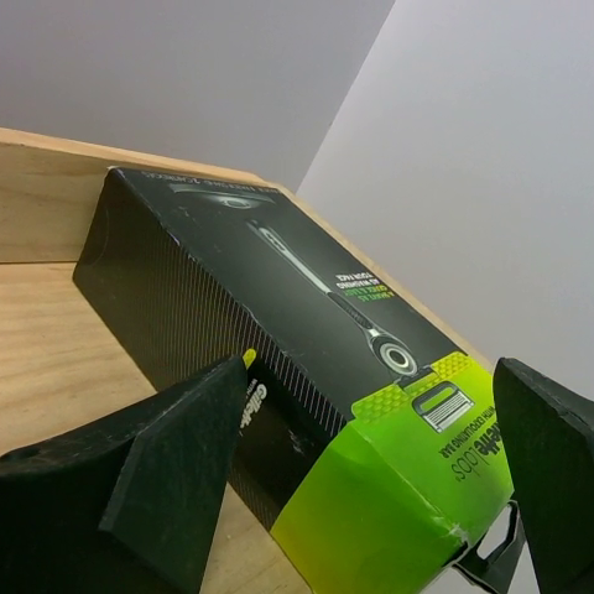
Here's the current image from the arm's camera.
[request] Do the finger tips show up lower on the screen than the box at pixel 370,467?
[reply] no
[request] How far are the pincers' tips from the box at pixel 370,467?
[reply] 3.3 cm
